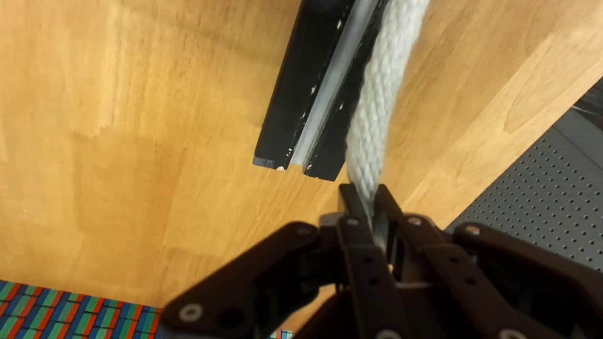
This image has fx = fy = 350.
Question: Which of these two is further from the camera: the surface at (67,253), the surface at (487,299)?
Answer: the surface at (67,253)

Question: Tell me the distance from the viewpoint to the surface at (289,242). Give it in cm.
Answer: 11.3 cm

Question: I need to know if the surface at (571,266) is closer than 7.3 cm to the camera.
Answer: no

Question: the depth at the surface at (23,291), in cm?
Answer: 69.8 cm

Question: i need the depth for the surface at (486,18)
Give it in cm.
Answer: 25.6 cm

